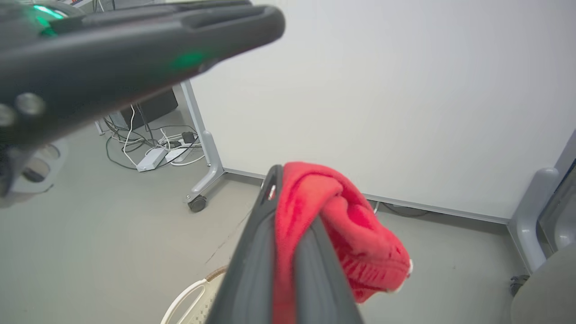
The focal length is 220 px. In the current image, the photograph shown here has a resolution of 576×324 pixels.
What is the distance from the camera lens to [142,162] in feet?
3.859

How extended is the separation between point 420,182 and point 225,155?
668mm

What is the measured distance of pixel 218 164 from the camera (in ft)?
2.941

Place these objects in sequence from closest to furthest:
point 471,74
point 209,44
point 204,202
point 209,44, point 471,74, point 204,202

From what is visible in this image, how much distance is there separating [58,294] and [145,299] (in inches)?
11.85

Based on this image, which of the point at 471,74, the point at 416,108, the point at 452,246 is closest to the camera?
the point at 471,74

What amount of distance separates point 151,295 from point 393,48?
0.846 m

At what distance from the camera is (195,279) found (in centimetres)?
59.8

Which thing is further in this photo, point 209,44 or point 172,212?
point 172,212

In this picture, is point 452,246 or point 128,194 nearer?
point 452,246

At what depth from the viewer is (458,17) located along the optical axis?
0.387 m

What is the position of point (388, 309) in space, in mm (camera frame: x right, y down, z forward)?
(227, 334, 478)

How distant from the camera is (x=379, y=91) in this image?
20.21 inches

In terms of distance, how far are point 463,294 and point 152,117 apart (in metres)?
2.251

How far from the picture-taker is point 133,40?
0.061 m

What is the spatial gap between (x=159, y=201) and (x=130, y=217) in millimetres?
117

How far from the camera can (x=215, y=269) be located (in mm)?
614

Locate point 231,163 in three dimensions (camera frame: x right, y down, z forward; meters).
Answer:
(-0.219, 0.012, 0.879)

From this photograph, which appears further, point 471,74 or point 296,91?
point 296,91

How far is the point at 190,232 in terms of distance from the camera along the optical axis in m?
0.743

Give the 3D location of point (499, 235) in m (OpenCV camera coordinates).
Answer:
(0.597, 0.212, 0.586)

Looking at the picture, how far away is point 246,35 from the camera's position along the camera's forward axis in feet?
0.259

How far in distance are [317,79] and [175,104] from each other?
2010mm
